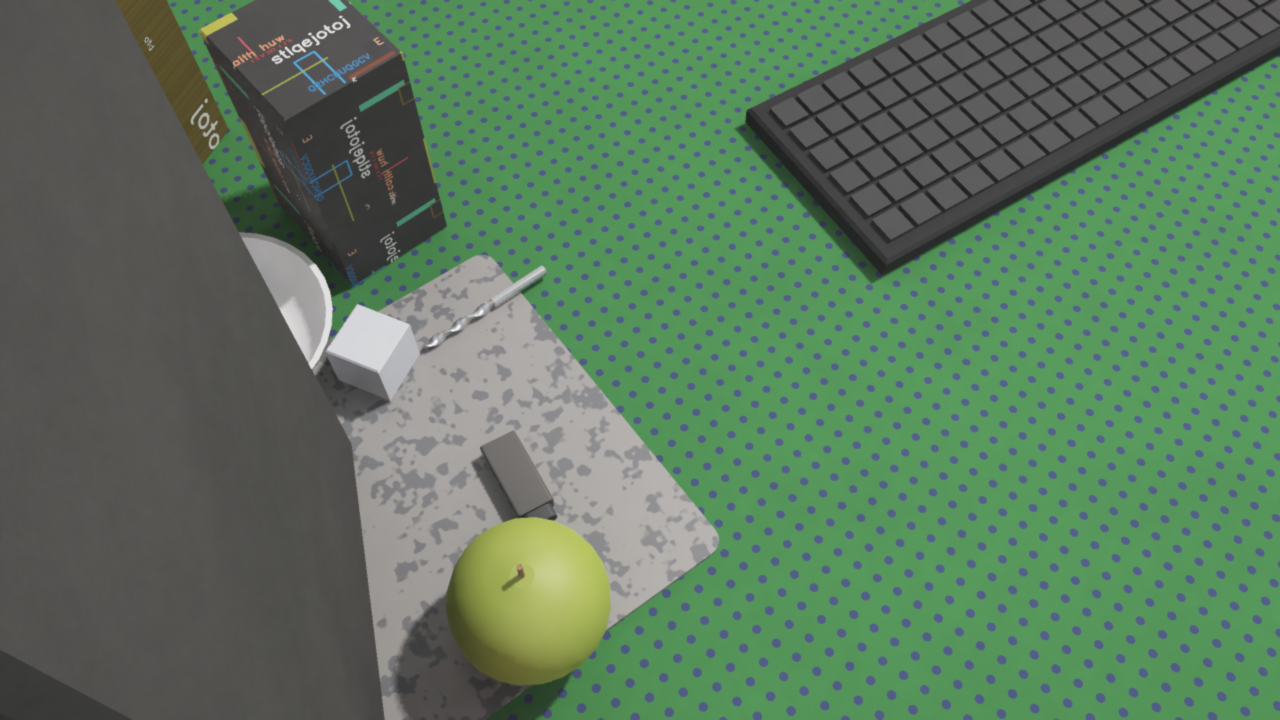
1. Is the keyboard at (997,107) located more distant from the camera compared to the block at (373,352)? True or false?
True
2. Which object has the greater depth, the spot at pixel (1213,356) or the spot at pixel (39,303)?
The spot at pixel (1213,356)
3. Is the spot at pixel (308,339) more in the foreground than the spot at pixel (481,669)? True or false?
False
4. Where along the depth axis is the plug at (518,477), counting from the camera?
52.0 centimetres
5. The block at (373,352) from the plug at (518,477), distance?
9.4 centimetres
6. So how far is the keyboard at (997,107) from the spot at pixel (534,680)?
41.9 centimetres
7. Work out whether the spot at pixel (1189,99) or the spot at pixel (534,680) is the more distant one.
The spot at pixel (1189,99)
